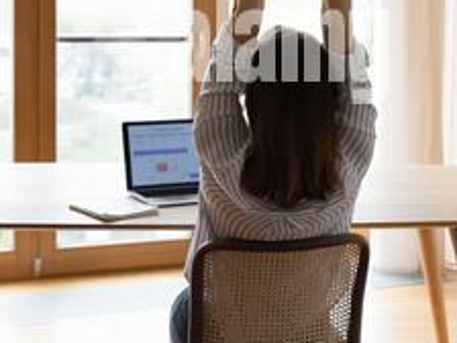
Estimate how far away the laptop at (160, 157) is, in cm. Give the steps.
Edge pixels: (160, 120), (160, 207)
True span: about 25.7 cm
Apparent span = 207 - 120 = 87 px
Focal length: about 820 px
Distance from the camera = focal length * true span / apparent span = 820 * 25.7 / 87 = 242.2 cm
